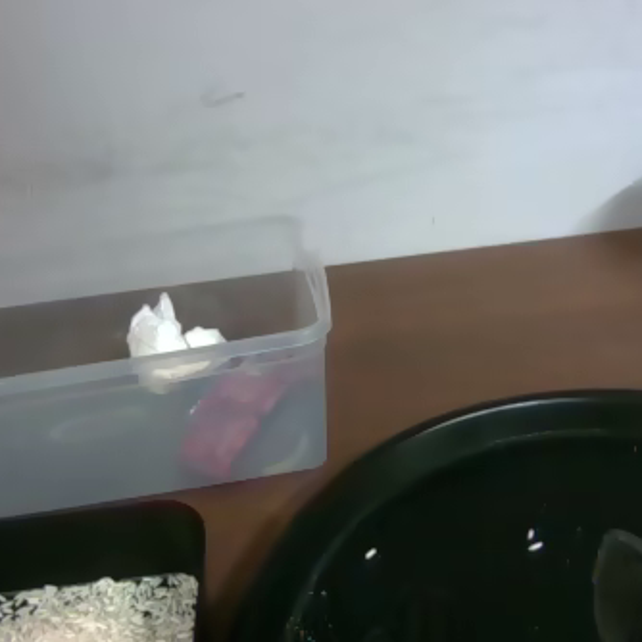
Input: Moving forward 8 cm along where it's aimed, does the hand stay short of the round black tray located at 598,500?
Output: Yes
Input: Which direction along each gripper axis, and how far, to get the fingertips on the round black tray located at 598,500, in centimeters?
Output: 15.7 to the right, then 13.8 down, then 18.1 forward
